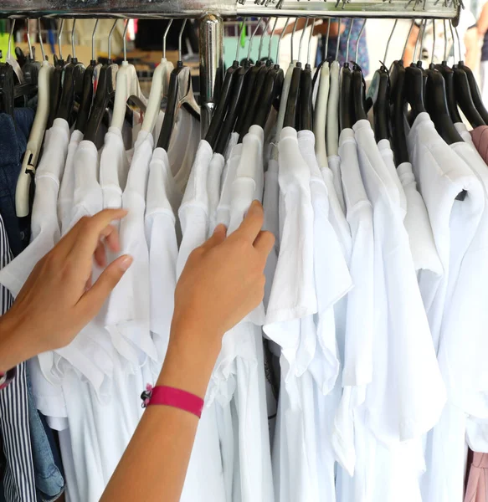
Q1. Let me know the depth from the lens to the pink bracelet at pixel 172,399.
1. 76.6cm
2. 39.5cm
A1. 1

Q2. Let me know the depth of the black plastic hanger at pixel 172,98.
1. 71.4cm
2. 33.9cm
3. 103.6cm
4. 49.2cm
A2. 3

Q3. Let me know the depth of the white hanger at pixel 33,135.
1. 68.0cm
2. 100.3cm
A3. 2

